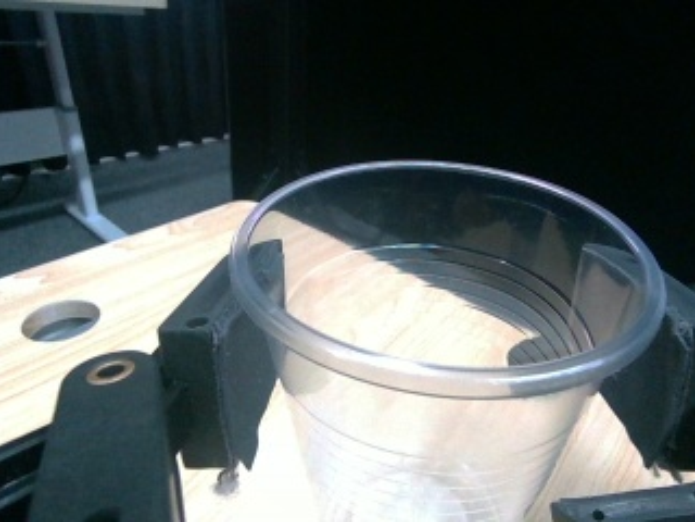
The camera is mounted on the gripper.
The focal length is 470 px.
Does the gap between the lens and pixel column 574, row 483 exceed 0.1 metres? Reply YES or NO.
YES
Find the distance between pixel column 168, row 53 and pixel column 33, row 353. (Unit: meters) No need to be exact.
Roughly 2.1 metres
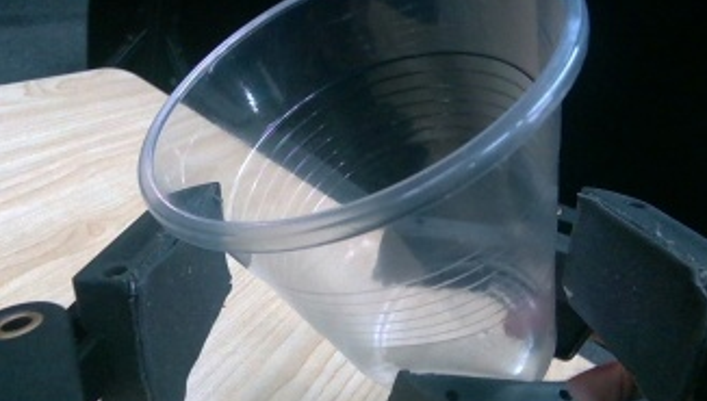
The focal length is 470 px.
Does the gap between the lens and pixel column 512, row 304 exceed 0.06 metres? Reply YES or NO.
YES
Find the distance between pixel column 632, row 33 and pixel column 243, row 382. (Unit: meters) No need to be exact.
Roughly 0.8 metres
